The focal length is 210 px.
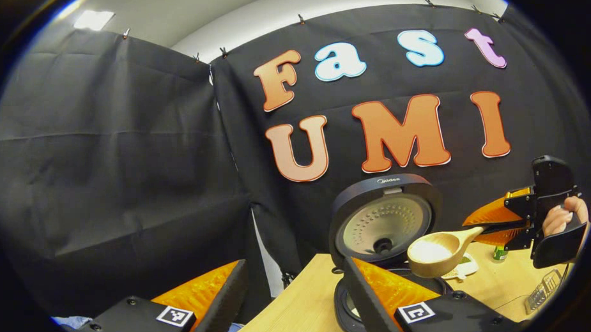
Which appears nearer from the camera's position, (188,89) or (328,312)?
(328,312)

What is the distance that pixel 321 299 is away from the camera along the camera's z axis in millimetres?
496

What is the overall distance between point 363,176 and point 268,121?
0.564 m

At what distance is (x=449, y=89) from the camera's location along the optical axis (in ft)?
1.939

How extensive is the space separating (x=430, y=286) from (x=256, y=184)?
0.992 m

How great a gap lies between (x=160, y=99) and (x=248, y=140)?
0.535 meters

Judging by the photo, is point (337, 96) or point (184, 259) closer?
point (184, 259)

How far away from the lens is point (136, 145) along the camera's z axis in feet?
1.879

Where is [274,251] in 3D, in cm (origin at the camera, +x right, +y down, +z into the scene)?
(-12.7, 59.6, 115.5)

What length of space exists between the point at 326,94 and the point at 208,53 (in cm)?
101.4

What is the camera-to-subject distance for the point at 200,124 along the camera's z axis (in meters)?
0.952

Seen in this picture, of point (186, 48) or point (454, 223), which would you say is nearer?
point (454, 223)

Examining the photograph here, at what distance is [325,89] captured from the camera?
85.3cm

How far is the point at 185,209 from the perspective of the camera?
725 mm

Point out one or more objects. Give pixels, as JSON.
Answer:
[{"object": "metal mesh holder", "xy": [542, 290]}, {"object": "wooden spoon", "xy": [439, 251]}, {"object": "rice cooker", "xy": [356, 331]}]

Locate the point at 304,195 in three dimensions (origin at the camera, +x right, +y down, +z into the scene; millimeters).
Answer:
(44, 164, 981)

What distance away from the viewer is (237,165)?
3.704ft

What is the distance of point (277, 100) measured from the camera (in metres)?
0.971
